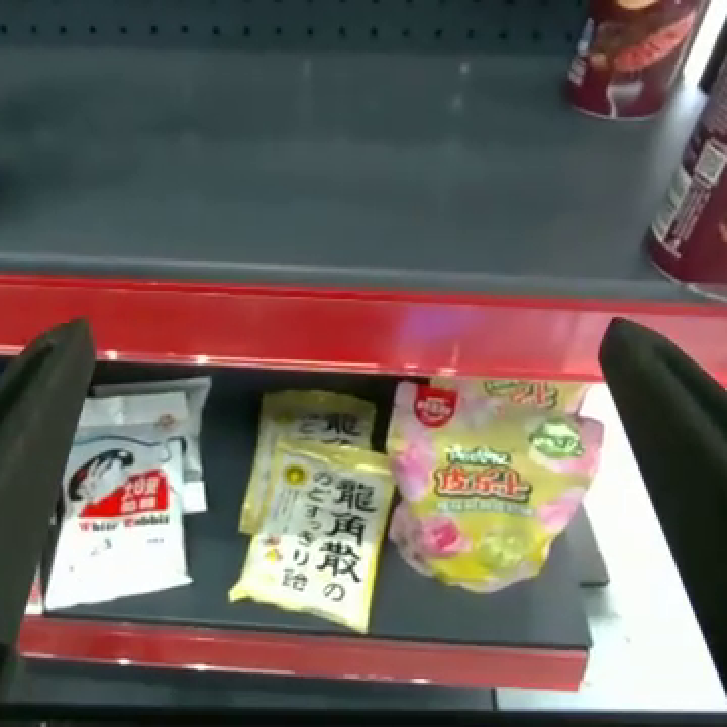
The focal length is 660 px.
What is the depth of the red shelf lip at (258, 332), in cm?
32.6
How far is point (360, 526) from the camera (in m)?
0.672
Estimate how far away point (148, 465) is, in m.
0.694
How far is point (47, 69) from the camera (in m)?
0.502
